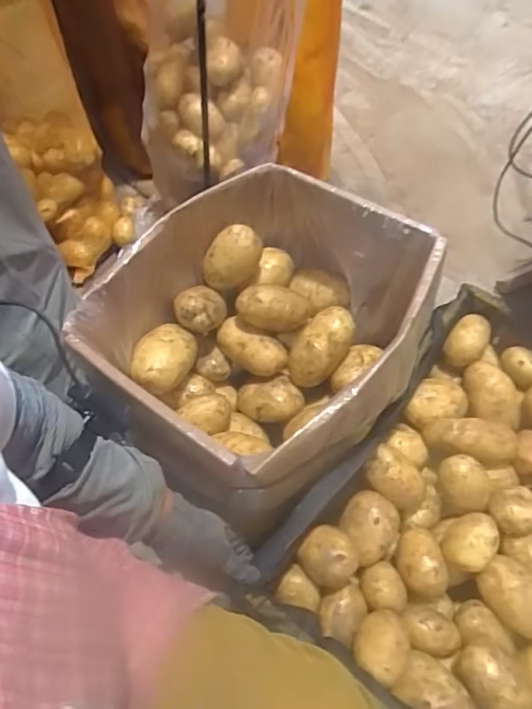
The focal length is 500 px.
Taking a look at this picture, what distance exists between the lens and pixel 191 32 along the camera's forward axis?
2.833 ft

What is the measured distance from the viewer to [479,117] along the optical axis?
4.887ft

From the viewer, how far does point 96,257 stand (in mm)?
1126

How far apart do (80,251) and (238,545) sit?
2.559 feet

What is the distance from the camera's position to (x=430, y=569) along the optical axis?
0.644 metres

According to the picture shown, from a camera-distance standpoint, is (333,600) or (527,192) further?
(527,192)

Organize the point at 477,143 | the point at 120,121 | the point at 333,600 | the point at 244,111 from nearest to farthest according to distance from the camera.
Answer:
the point at 333,600 < the point at 244,111 < the point at 120,121 < the point at 477,143

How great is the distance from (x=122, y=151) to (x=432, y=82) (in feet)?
3.332

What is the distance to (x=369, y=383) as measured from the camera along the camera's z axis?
0.576m

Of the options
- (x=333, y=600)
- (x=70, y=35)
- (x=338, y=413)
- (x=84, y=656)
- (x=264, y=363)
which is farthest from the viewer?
(x=70, y=35)

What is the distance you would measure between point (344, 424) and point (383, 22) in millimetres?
1731

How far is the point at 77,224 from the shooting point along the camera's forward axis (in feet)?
3.638

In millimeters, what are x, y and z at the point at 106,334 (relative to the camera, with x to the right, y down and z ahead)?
(-222, -28, 694)

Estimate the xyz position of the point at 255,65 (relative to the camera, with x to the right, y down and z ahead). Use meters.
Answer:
(-0.020, -0.537, 0.920)

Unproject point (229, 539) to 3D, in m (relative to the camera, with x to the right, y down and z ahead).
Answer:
(-0.044, 0.223, 0.610)

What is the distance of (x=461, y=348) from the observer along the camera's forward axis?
31.02 inches

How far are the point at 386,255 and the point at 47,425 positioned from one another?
0.533 meters

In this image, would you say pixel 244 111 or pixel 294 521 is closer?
pixel 294 521

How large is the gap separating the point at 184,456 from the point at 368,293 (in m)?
0.384

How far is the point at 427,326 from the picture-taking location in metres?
0.786

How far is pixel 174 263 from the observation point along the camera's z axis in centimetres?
83.2

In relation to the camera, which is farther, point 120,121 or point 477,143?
point 477,143

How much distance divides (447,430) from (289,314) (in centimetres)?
29.7
